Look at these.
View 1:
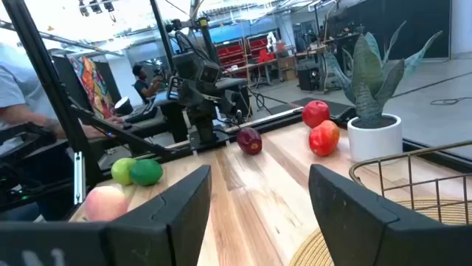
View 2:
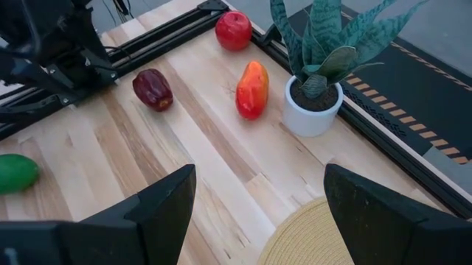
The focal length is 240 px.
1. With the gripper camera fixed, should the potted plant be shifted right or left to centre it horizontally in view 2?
left
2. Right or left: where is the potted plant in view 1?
right
